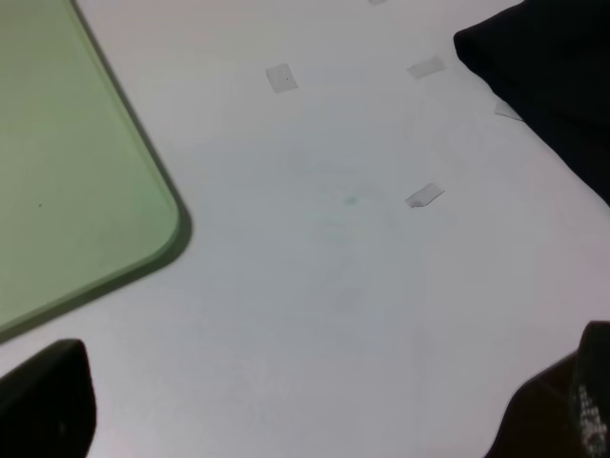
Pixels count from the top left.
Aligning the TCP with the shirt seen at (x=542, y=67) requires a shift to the right.
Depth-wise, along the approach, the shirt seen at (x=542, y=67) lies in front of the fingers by 14.5 in.
